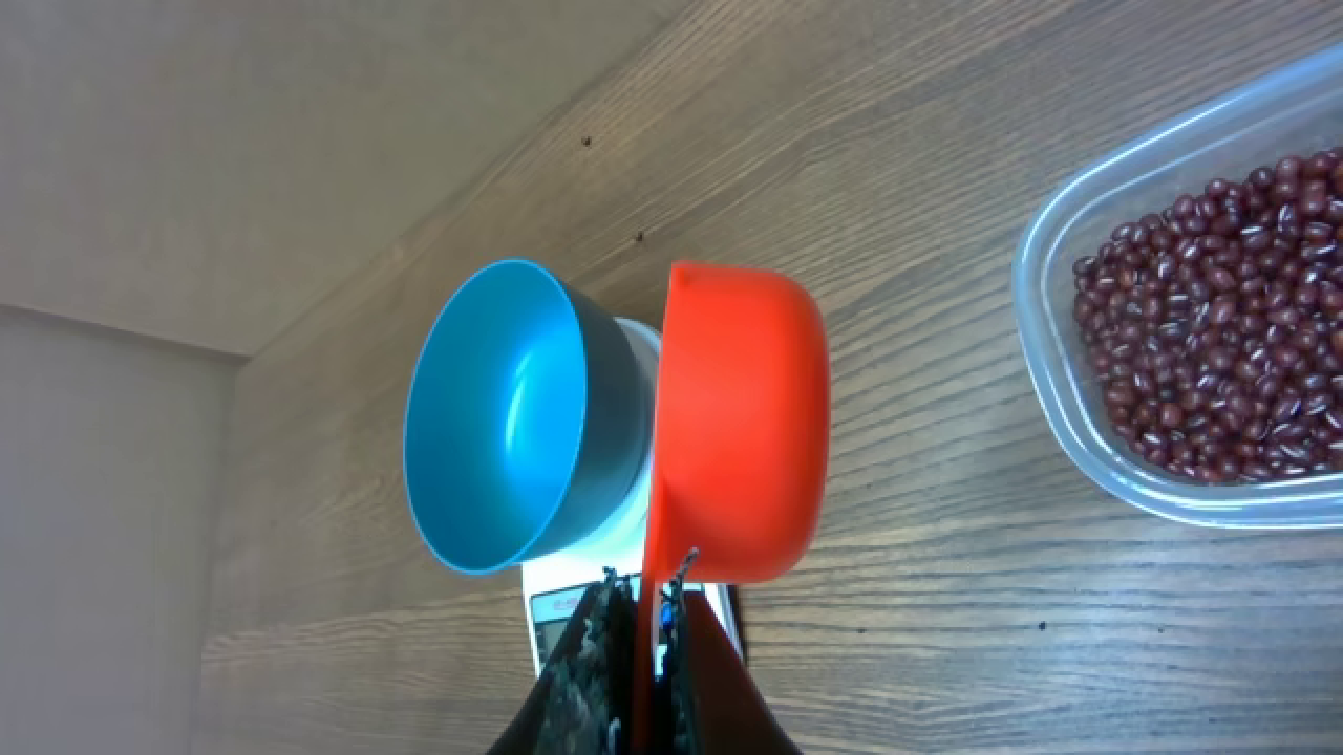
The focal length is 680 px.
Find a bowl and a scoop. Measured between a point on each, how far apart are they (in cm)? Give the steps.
Bowl: pixel (1274, 118), depth ≈ 19.3 cm
Scoop: pixel (743, 374), depth ≈ 10.5 cm
Offset across the image ≈ 17.8 cm
Depth offset = 19.3 - 10.5 = 8.8 cm
Total distance = √(offset across the image² + depth offset²) = √(17.8² + 8.8²) = 19.9 cm
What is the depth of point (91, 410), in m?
0.83
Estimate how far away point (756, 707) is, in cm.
6.3
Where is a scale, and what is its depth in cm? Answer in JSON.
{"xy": [561, 573], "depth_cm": 41.4}
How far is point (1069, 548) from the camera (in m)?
0.26
